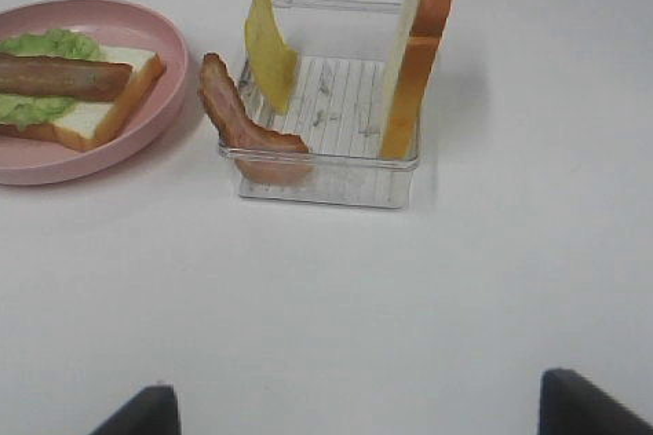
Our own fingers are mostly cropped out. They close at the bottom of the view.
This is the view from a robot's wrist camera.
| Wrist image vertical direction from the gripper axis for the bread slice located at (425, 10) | up |
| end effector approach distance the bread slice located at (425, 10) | 13.1 inches |
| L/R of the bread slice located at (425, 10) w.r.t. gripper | right |
